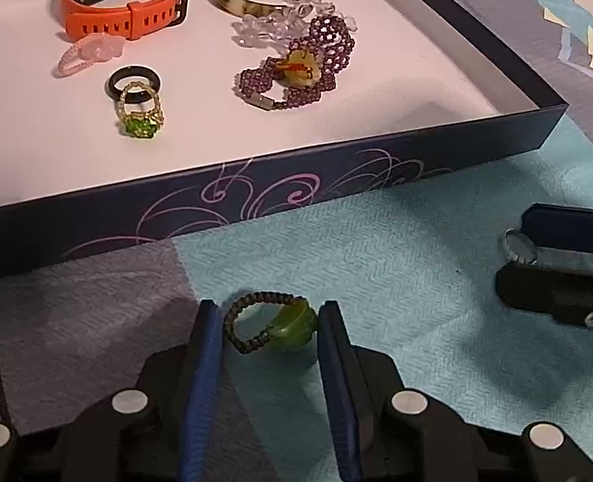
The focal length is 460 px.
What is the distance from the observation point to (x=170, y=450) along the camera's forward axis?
2.87 inches

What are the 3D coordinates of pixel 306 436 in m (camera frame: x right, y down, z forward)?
(0.003, 0.053, 0.117)

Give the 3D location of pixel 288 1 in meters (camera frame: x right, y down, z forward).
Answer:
(-0.003, -0.118, 0.206)

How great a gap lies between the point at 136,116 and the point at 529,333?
0.165 meters

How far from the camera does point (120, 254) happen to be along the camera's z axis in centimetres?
13.5

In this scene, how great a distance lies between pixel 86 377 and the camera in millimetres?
111

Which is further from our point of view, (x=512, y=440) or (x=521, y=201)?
(x=521, y=201)

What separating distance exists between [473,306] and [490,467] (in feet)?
0.292

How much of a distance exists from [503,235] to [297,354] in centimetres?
10.2

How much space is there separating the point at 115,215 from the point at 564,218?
0.539 ft

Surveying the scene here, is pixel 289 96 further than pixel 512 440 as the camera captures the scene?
Yes

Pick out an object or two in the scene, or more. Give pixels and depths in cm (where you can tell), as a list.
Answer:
- green-stone ring [141,119]
- pink ring [85,55]
- orange watch [122,7]
- dark blue tray [189,204]: 13.0 cm
- green stone [275,324]: 12.6 cm

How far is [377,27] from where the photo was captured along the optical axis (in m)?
0.254

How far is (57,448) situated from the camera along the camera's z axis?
0.070 meters

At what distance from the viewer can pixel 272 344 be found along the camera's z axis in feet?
0.414

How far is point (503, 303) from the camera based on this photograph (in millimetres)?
156

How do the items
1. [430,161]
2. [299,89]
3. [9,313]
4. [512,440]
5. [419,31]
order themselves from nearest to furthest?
[512,440] < [9,313] < [430,161] < [299,89] < [419,31]

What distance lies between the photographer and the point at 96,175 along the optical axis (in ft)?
0.483
